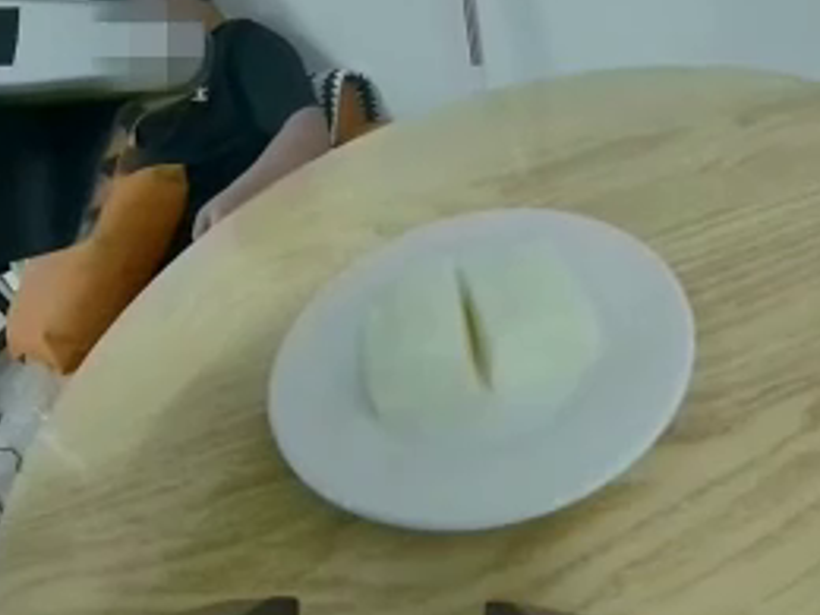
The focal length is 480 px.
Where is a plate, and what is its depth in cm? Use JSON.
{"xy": [518, 465], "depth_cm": 13.6}
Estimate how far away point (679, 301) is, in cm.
15.2
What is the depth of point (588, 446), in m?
0.133
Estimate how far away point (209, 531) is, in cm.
15.8
